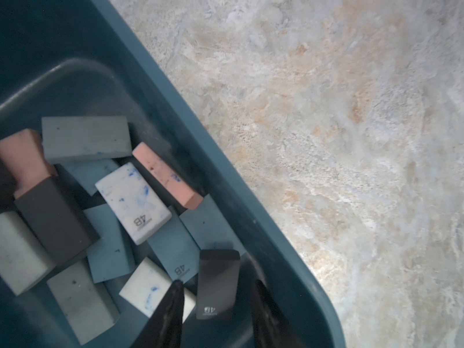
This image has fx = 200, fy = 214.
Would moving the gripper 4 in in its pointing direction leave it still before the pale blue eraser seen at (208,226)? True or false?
false
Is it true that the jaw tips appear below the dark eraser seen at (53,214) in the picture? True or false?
True.
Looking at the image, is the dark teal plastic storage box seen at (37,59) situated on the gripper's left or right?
The dark teal plastic storage box seen at (37,59)? left.
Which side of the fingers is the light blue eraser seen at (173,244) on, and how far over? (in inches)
Looks like 1.1 in to the left.
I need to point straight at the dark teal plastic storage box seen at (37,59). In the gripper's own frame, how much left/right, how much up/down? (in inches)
Aligning the claw with the dark teal plastic storage box seen at (37,59) in the gripper frame takes 4.4 in to the left and 3.7 in up.
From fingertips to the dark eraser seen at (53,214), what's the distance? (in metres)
Close to 0.101 m.
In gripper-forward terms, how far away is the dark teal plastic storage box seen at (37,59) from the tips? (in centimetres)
Roughly 7.7 cm ahead of the tips.
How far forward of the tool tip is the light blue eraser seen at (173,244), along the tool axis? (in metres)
0.031 m from the fingertips.
